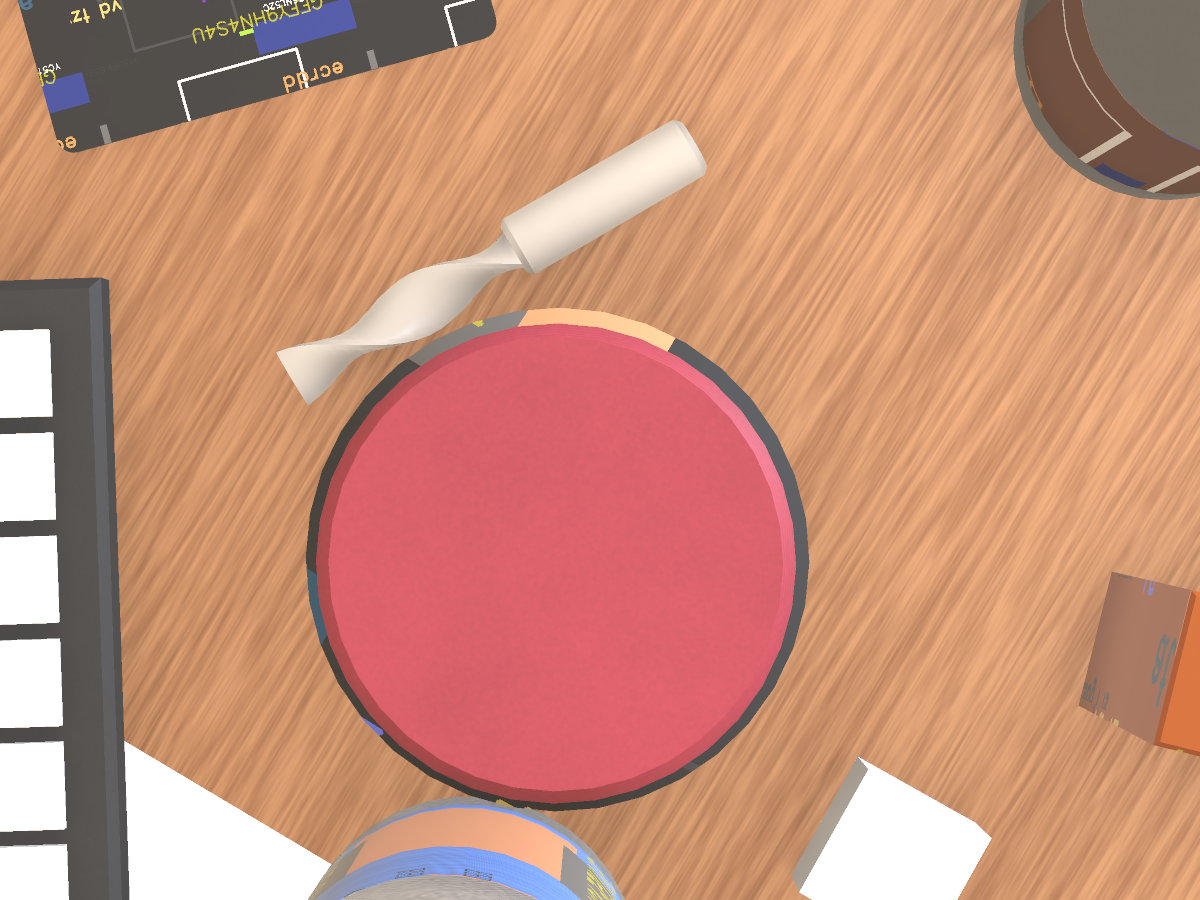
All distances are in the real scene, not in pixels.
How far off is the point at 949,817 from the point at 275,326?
0.156 meters

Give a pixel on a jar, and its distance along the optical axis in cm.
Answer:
(557, 559), 49.5 cm

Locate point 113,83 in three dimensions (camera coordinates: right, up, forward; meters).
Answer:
(-0.092, 0.069, 0.635)

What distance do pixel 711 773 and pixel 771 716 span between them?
0.62 inches

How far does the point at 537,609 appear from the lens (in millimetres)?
495

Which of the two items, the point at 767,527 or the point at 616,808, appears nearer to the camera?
the point at 767,527

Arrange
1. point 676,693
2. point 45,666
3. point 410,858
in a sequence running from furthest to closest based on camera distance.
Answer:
point 45,666, point 410,858, point 676,693

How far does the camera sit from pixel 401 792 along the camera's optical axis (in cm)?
63.5

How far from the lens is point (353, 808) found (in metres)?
0.635

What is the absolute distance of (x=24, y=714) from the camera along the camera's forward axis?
0.618 m

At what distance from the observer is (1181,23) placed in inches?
20.32

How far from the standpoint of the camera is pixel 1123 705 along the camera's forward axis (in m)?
0.586

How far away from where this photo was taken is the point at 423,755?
19.52 inches

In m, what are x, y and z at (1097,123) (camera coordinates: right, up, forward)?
(0.086, 0.056, 0.580)

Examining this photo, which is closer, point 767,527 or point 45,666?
point 767,527

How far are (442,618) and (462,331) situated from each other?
0.155 ft

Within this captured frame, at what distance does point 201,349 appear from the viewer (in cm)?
63.5

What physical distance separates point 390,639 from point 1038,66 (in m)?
0.183
